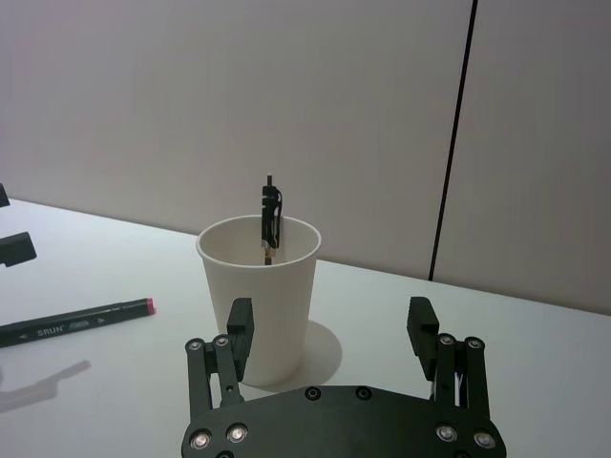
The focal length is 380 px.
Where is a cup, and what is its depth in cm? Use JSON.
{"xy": [259, 297], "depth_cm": 24.2}
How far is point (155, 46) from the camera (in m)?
0.452
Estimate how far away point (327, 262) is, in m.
0.474
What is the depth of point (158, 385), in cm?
28.9
